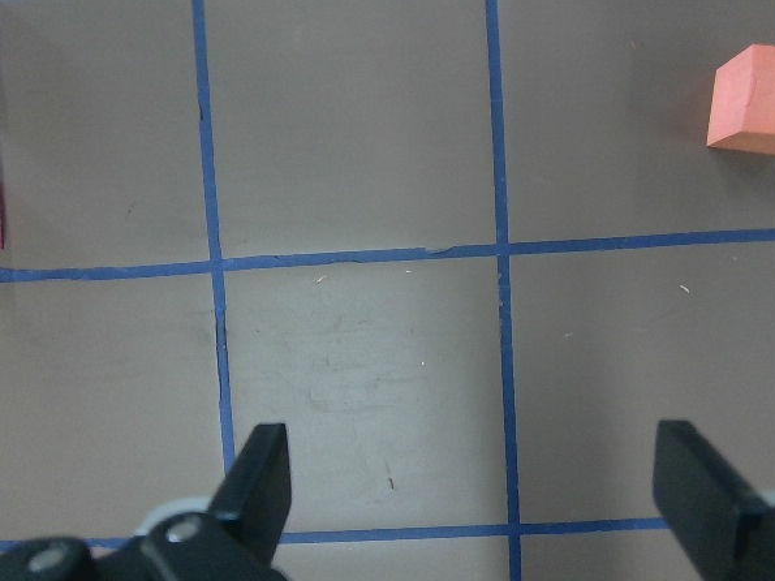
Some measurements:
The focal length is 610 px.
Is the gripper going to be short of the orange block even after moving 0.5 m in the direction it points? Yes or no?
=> No.
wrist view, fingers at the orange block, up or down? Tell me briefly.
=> In the picture, up.
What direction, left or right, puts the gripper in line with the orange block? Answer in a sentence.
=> I'm going with right.
